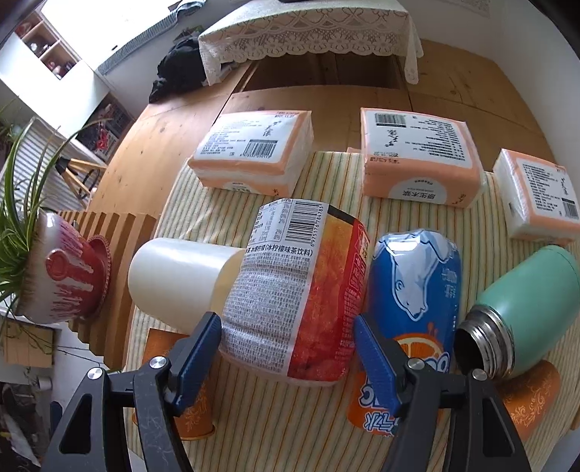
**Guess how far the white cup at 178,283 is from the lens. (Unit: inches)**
5.4 in.

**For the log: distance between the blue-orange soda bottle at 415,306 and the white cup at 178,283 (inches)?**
5.6 in.

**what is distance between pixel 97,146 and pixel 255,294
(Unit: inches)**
95.4 in.

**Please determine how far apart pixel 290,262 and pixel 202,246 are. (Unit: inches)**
2.9 in.

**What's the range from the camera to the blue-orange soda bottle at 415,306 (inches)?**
4.4 in.

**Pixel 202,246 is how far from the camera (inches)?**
6.1 in.

